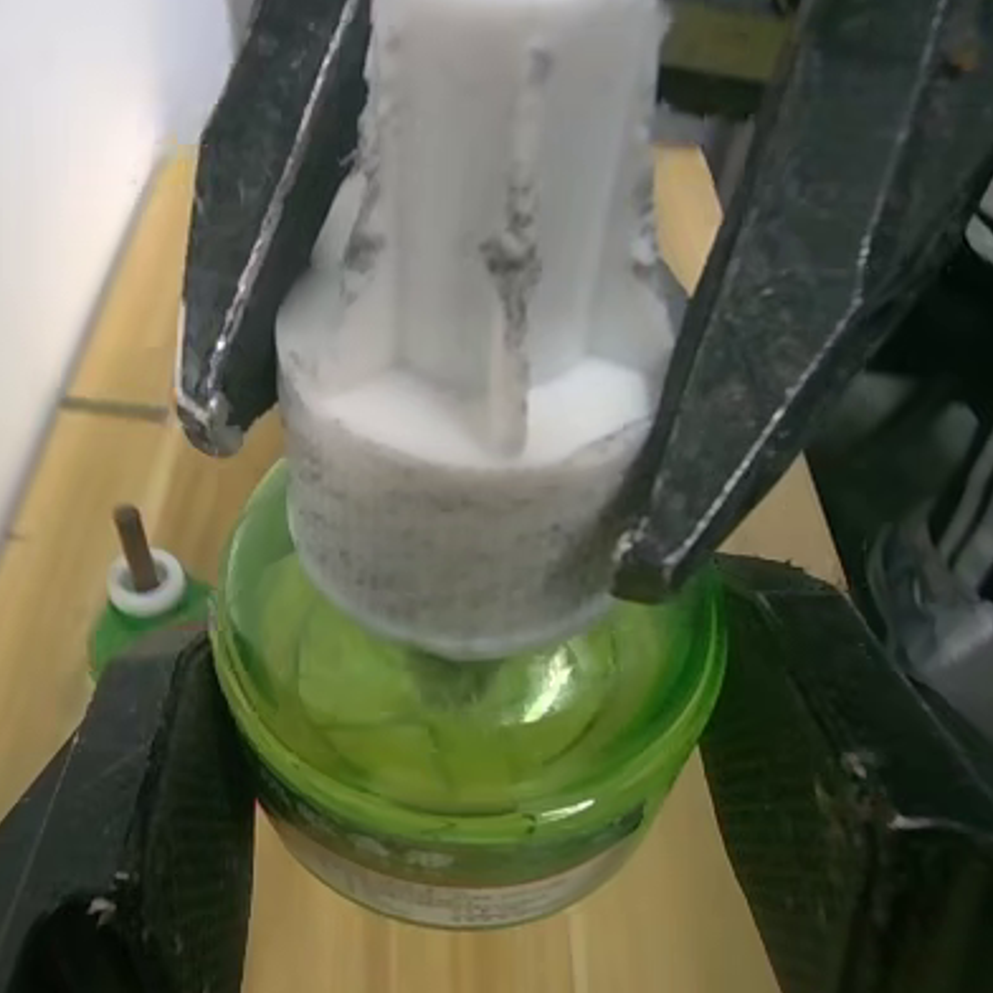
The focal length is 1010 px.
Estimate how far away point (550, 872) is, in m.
0.077
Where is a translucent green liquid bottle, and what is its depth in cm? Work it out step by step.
Pixel: (462, 796)
Edges: (215, 660), (674, 777)
Span in pixels = √((674 − 215)² + (777 − 660)²) = 474 px
Actual span ≈ 3.6 cm
Depth = focal length × actual span / span in pixels = 1010 × 3.6 / 474 = 7.7 cm
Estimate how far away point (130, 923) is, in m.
0.062
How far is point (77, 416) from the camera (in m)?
0.402
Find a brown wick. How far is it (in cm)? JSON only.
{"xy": [135, 535], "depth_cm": 28.7}
